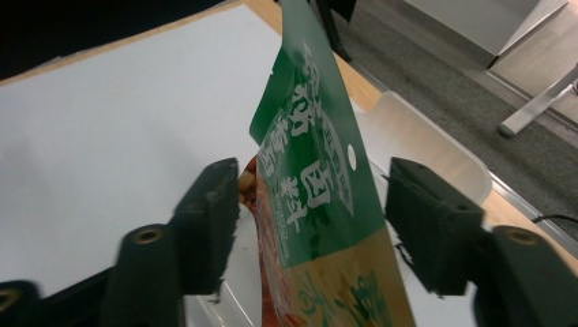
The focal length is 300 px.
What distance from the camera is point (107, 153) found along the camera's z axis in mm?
330

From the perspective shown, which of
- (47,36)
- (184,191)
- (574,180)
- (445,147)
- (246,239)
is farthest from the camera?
(574,180)

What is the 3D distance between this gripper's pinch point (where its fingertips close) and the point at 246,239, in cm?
19.4

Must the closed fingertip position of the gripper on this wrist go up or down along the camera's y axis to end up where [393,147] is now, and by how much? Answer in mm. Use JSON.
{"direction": "up", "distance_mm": 23}

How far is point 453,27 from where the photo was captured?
1.49m

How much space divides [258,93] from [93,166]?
0.21 metres

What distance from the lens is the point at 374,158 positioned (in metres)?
0.33

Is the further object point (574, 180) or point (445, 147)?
point (574, 180)

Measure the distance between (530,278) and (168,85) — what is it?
409 millimetres

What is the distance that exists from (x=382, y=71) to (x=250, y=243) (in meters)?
1.31

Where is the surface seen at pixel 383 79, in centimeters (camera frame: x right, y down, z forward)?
(44.0, -38.5, 136.5)

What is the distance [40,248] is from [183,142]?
16.6cm

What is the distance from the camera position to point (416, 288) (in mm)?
275

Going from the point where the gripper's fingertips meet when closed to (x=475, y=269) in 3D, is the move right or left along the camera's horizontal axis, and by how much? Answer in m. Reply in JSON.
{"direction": "right", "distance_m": 0.036}

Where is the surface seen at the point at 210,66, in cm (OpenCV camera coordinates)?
(-10.8, -13.5, 41.0)

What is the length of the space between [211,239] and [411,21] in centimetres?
185.3

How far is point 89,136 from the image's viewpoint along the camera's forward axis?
0.34 m

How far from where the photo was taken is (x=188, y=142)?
0.34 meters

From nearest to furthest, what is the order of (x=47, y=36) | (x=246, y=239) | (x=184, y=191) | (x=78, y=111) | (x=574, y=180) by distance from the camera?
(x=246, y=239), (x=184, y=191), (x=78, y=111), (x=47, y=36), (x=574, y=180)

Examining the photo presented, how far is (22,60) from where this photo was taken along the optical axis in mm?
1078

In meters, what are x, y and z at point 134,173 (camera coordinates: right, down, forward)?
(-0.167, 0.011, 0.319)

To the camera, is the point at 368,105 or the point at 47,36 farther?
the point at 47,36

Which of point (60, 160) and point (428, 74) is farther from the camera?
point (428, 74)

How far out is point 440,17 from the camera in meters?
1.50

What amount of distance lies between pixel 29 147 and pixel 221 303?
0.28 metres

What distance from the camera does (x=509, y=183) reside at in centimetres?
112.1

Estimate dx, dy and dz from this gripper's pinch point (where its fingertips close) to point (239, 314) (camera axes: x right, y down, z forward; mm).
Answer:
(-52, 124, 144)
